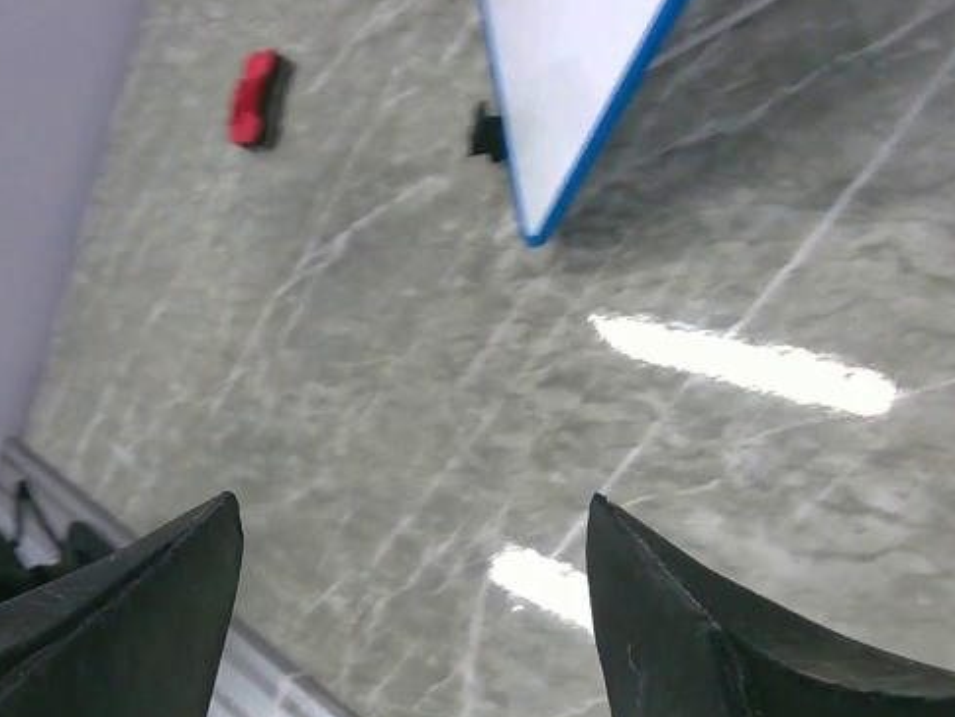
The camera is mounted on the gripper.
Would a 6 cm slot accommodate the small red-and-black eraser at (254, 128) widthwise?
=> Yes
